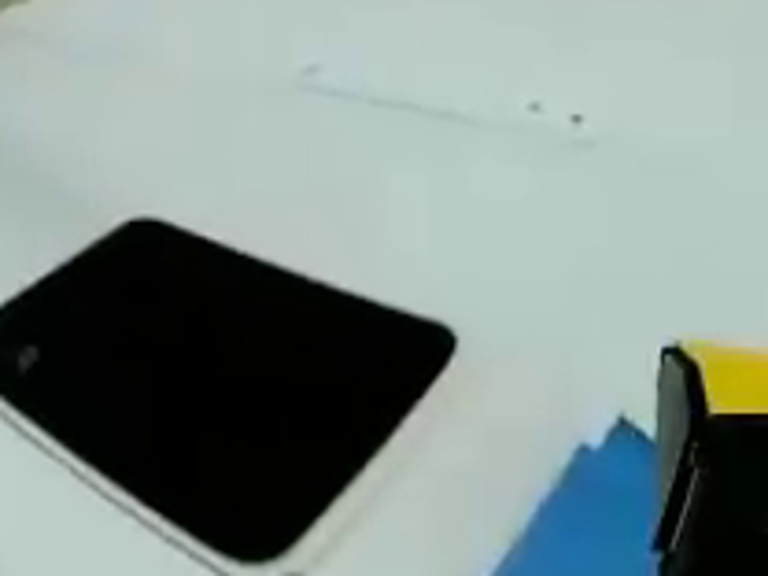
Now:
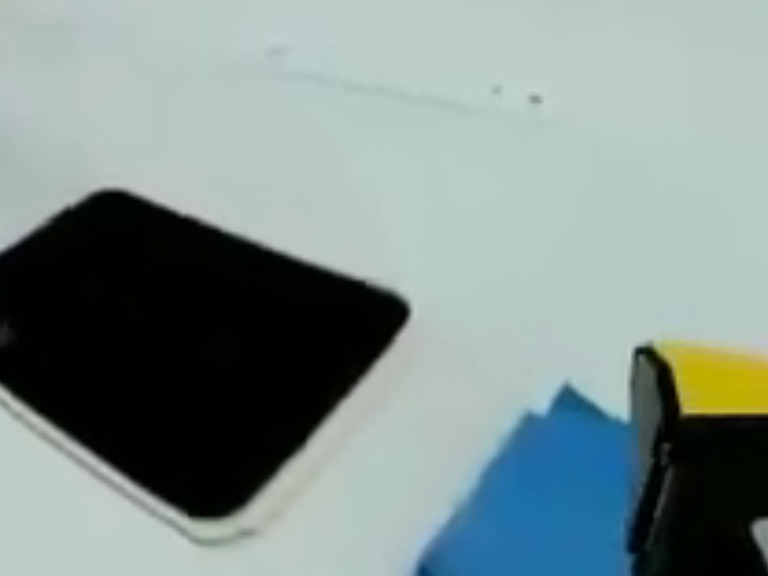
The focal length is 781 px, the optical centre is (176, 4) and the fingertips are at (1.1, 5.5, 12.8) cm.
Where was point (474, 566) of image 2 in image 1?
out of view
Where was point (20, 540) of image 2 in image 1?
out of view
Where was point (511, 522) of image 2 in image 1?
[563, 559]
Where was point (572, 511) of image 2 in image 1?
[618, 546]
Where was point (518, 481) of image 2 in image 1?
[571, 517]
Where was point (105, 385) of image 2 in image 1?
[142, 423]
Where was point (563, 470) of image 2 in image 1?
[614, 504]
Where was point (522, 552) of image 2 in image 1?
out of view
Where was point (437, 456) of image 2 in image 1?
[481, 493]
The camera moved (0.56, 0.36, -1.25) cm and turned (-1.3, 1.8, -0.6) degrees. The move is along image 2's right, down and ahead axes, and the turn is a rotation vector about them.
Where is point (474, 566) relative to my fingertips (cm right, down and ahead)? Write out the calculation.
In image 1: out of view, so can't triangulate
Depth by eye ≈ 20.1 cm
Right of the camera ≈ 10.2 cm
Down from the camera ≈ 19.2 cm
From the fingertips = (right, down, depth) − fingertips = (10.2, 19.2, 20.1) − (1.1, 5.5, 12.8) = (9.1, 13.7, 7.3) cm
Between the fingers? no
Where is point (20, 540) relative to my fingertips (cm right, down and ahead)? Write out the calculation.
In image 1: out of view, so can't triangulate
Depth by eye ≈ 25.5 cm
Right of the camera ≈ -6.3 cm
Down from the camera ≈ 21.6 cm
From the fingertips = (right, down, depth) − fingertips = (-6.3, 21.6, 25.5) − (1.1, 5.5, 12.8) = (-7.4, 16.1, 12.7) cm
Between the fingers? no
